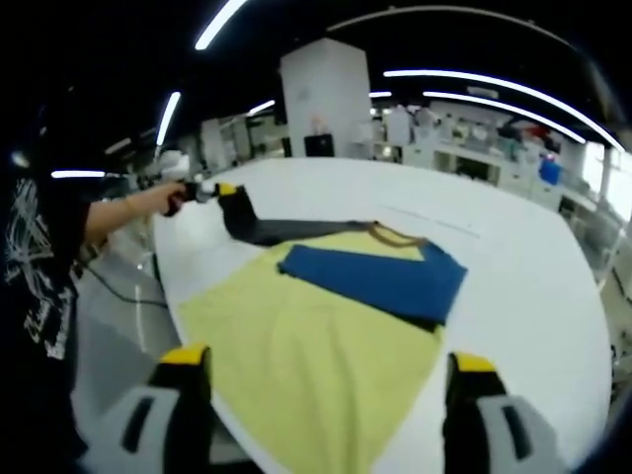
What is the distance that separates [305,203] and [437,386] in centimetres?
59.1

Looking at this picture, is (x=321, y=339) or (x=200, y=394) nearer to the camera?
(x=200, y=394)

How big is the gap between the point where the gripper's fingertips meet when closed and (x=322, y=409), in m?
0.111

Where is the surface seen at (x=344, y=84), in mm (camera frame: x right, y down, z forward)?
(304, -2633, 2364)

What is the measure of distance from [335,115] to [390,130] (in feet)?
3.090

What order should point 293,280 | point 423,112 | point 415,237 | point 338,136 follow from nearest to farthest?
point 293,280 < point 415,237 < point 338,136 < point 423,112

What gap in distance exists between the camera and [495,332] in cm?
20.3

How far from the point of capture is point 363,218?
0.514 m

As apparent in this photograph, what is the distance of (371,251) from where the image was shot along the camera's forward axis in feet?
1.266

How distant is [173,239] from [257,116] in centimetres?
591.4

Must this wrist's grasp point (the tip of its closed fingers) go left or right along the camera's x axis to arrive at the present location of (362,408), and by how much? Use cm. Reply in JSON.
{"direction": "right", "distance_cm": 2.8}

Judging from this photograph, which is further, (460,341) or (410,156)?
(410,156)

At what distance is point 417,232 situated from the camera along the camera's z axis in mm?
435

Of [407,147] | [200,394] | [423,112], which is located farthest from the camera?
[423,112]

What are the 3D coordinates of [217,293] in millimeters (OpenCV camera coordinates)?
(-190, 68, 333)

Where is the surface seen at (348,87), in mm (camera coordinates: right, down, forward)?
(369, -2617, 2415)

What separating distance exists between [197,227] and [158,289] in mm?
317

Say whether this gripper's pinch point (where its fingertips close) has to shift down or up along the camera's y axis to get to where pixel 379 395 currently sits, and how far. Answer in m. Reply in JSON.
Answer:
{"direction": "down", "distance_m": 0.090}

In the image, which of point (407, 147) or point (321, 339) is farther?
point (407, 147)

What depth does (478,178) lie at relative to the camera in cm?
239.6

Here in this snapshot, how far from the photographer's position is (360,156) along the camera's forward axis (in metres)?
2.855

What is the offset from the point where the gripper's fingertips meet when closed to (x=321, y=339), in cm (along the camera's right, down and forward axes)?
(-1.5, 4.9, 11.8)

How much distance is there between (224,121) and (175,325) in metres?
6.119

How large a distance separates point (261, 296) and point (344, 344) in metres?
0.155

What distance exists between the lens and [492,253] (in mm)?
342

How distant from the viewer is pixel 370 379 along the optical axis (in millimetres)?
192

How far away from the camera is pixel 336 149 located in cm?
274.9
